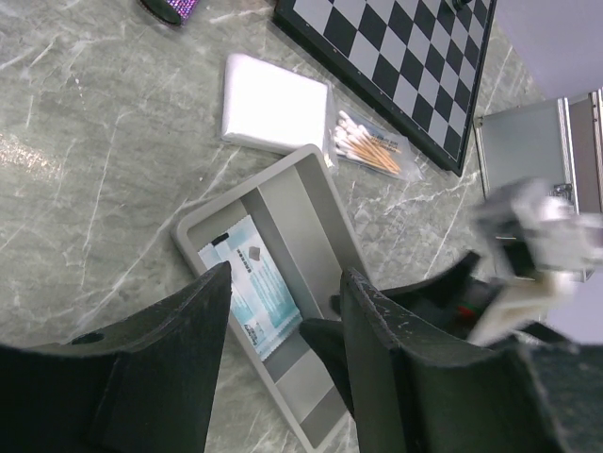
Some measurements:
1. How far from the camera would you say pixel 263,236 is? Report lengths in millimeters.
About 315 mm
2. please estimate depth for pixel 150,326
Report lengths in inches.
About 3.3 in
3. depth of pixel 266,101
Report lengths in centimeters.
About 29.8 cm
